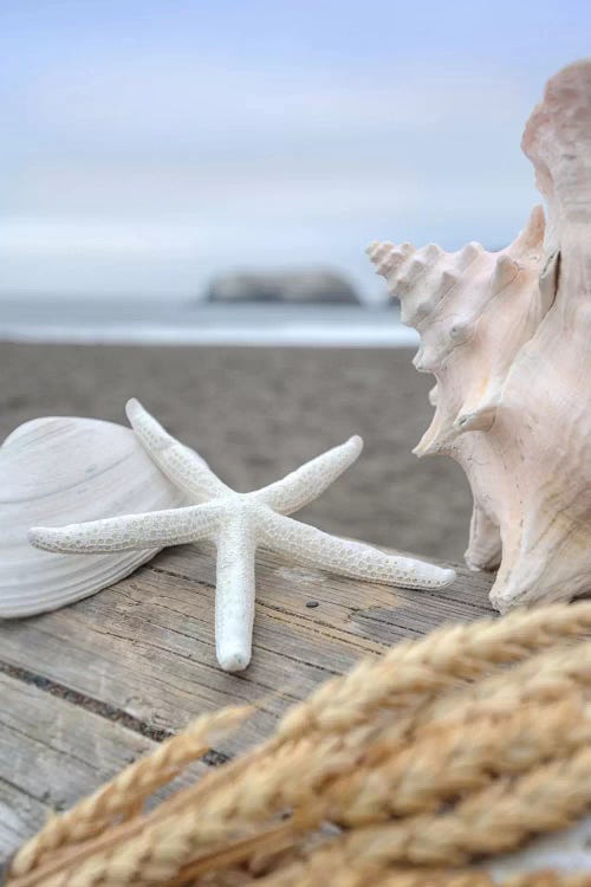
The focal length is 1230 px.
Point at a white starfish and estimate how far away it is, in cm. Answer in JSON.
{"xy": [239, 531], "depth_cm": 36.1}
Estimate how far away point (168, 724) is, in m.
0.293
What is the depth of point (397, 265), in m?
0.357
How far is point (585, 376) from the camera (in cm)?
31.2
